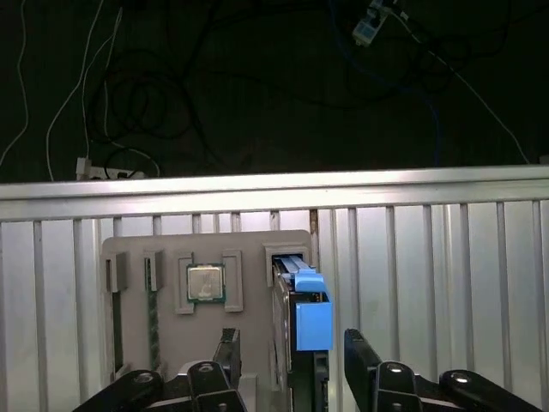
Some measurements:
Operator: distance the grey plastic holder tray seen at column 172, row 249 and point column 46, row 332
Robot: approximately 0.154 m
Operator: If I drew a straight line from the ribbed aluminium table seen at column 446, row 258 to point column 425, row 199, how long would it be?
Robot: approximately 0.066 m
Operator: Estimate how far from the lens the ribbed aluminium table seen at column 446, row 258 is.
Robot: approximately 0.355 m
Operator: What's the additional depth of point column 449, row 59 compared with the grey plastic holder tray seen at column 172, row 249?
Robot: approximately 0.870 m
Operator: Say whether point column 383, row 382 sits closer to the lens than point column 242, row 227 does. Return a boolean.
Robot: true
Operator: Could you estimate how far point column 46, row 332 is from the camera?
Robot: approximately 0.337 m
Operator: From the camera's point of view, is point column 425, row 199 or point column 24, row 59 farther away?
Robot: point column 24, row 59
